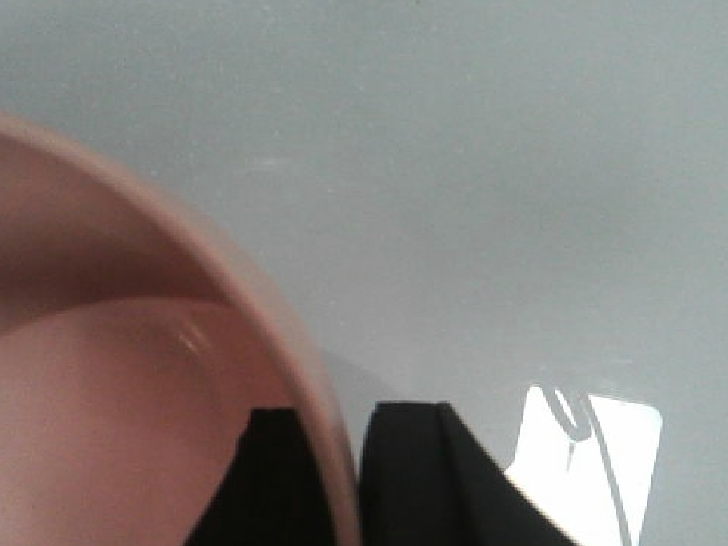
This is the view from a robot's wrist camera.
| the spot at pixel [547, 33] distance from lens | 191 millimetres |
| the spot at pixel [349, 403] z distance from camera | 206 millimetres |
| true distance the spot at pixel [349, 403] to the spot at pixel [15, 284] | 96 millimetres |
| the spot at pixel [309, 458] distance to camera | 99 millimetres |
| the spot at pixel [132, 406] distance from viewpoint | 152 millimetres |
